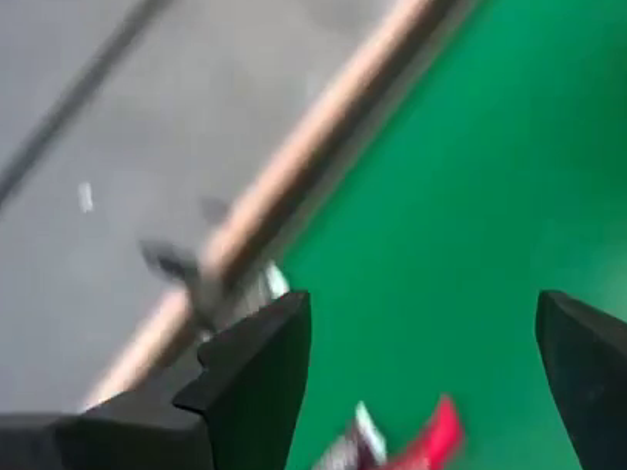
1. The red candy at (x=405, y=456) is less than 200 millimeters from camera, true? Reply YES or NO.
NO
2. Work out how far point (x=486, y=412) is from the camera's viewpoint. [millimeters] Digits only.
305
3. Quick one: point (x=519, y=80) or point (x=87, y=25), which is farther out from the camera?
point (x=87, y=25)
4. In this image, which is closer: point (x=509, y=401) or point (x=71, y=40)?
point (x=509, y=401)
